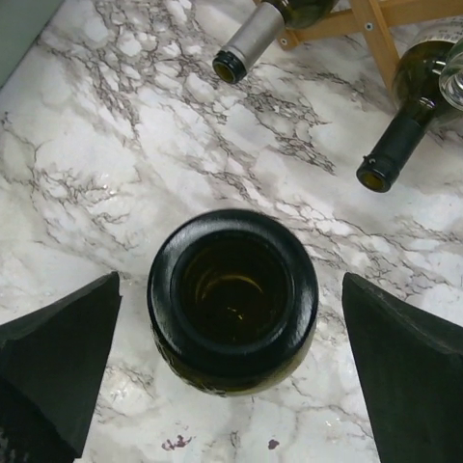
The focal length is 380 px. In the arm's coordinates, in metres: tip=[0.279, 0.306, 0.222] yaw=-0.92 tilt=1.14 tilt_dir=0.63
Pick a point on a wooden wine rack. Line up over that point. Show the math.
Wooden wine rack: pixel (370, 18)
Going straight down, the gripper lands at: (233, 316)
Error right in the picture ≈ 0.118 m
Error up in the picture ≈ 0.237 m
Picture right, in the arm's axes = (cos(yaw), sin(yaw)) = (cos(-0.92), sin(-0.92)) = (0.606, -0.796)
Picture up, in the arm's axes = (-sin(yaw), cos(yaw)) = (0.796, 0.606)
Move = error right × picture right + error up × picture up = 0.118 × (0.606, -0.796) + 0.237 × (0.796, 0.606) = (0.260, 0.050) m
Goal = tip + move = (0.279, 0.306) + (0.260, 0.050) = (0.539, 0.356) m
Length of the move = √(0.260² + 0.050²) = 0.265 m
Lined up already (within 0.02 m)? 0.265 ≥ 0.02, so no
